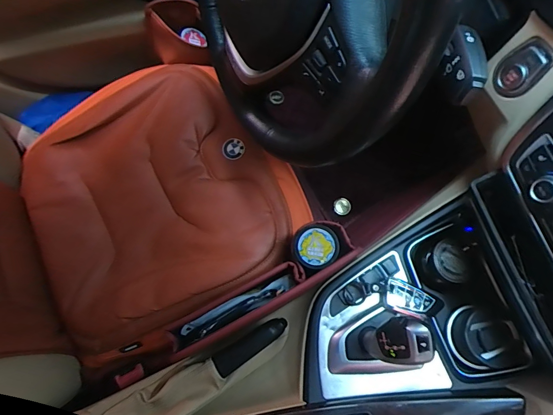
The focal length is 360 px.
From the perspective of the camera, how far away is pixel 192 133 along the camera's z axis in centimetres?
65.9

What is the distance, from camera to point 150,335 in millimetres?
597

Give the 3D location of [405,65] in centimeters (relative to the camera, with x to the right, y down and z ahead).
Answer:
(7.9, -8.7, 22.1)

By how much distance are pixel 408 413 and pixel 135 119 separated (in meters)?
0.67

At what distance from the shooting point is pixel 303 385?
49.1 centimetres

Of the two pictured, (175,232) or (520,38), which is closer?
(520,38)

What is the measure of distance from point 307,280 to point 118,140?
0.48 metres

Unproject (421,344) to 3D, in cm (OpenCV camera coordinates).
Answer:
(15.1, 14.2, 37.3)

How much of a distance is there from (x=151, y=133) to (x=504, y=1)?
58.3 centimetres

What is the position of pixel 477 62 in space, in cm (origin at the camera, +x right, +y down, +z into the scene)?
(14.9, -10.8, 26.8)

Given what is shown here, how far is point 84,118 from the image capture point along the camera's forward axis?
28.88 inches

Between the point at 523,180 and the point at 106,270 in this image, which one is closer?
the point at 523,180

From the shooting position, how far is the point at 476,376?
474mm

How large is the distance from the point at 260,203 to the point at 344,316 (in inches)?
8.88

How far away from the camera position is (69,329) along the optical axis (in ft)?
2.07

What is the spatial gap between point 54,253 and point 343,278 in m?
0.54

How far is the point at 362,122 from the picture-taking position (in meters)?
0.26

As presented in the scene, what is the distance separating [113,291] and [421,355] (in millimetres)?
507

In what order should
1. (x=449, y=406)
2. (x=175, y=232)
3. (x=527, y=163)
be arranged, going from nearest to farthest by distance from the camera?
(x=527, y=163)
(x=449, y=406)
(x=175, y=232)

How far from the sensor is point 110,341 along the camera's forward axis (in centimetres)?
60.4

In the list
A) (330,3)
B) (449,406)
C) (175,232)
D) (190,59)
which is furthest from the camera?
(190,59)

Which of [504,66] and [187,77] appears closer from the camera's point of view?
[504,66]

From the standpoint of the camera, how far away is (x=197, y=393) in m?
0.50
